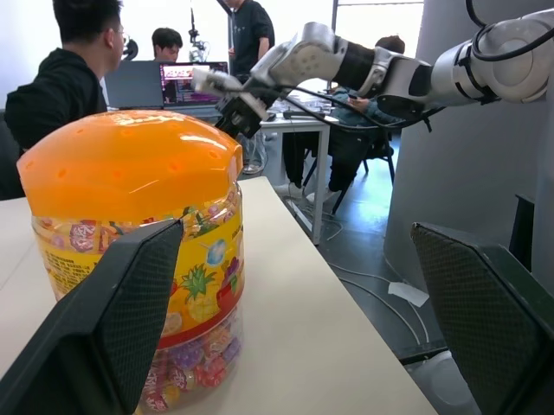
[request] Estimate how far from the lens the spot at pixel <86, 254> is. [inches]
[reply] 7.9 in
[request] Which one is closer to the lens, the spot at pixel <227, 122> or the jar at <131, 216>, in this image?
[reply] The jar at <131, 216>
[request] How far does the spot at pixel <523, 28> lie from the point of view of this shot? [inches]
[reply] 12.4 in
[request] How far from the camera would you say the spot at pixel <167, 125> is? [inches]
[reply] 8.2 in
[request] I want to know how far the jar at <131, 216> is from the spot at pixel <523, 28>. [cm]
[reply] 37.9 cm
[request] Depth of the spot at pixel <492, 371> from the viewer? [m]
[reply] 0.068 m
